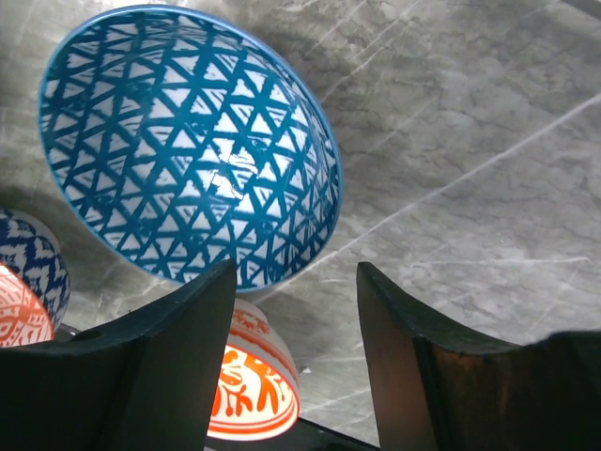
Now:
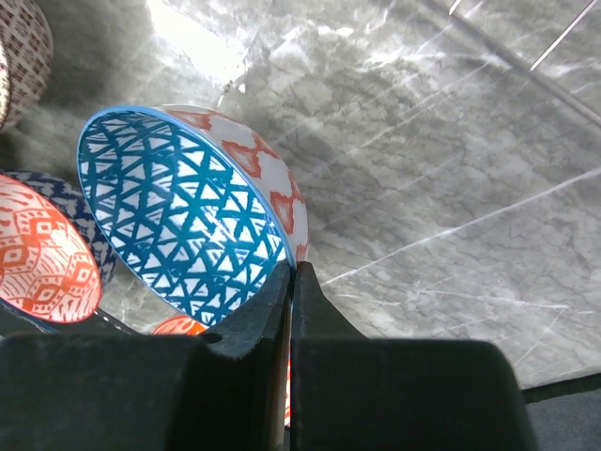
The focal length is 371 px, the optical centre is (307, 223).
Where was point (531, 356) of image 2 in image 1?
[549, 317]
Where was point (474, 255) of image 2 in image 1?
[470, 215]
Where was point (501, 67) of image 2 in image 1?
out of view
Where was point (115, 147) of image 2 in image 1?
moved
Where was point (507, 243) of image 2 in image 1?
[507, 196]
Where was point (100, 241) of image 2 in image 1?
[37, 266]
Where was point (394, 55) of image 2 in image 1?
out of view
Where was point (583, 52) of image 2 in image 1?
out of view
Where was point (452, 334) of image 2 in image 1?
[457, 306]
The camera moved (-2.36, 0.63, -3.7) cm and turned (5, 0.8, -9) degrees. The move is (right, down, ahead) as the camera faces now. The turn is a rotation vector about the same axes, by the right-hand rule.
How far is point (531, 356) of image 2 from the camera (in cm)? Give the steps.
In image 1: (549, 317)
Lens distortion: small
Corrected for the turn = (549, 317) rotated by (-5, -0.8, 9) degrees = (528, 389)
Shift in y = 389 - 356 = 33 px
Pixels from centre = 389 - 223 = 166 px
Depth = (focal length * move down - pixels from centre * move ahead) / shift = (371 * 0.63 - 166 * (-3.7)) / 33 = (233.73 - (-614.2)) / 33 = 847.93 / 33 = 25.7 cm
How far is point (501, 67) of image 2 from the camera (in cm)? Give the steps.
In image 1: out of view, so can't triangulate
Depth ~ 18.2 cm
